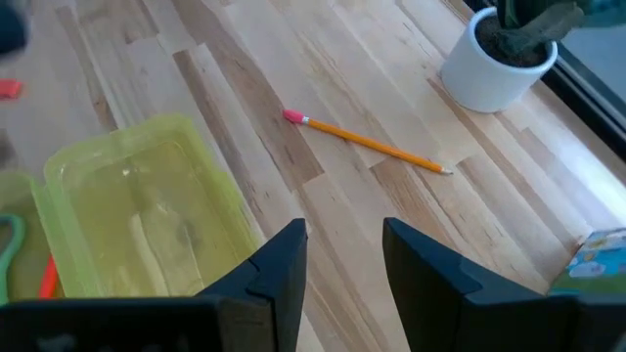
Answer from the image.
> Fingertips to the orange pencil @ <291, 115>: how far?
I'd put it at 27.9 centimetres.
> Fingertips to the green scissors handle @ <10, 219>: how far?
I'd put it at 36.4 centimetres.
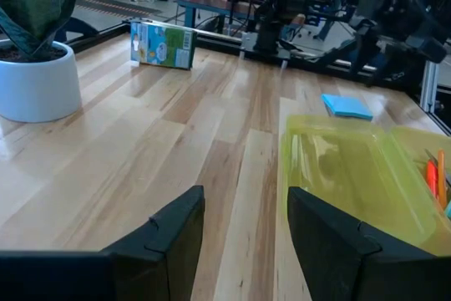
> Fingertips to the orange pencil @ <442, 172>: how far?
I'd put it at 35.5 centimetres.
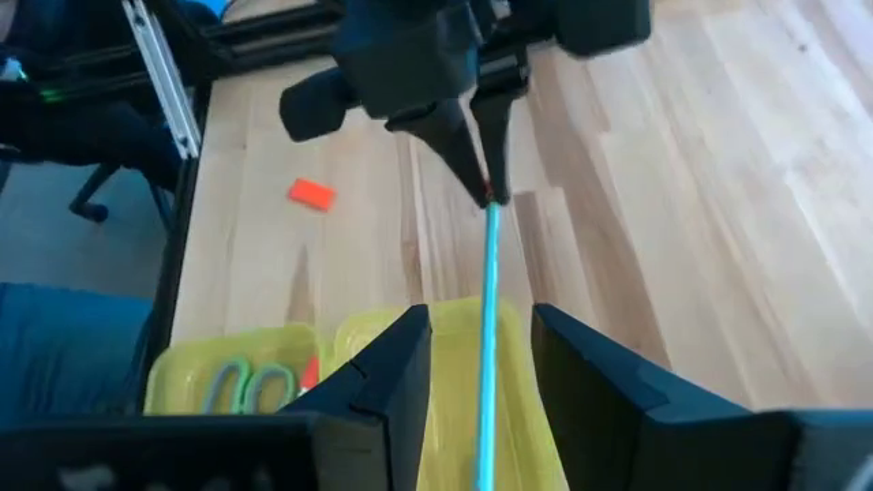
> Fingertips to the scissors @ <250, 379>: how far?
I'd put it at 31.5 centimetres.
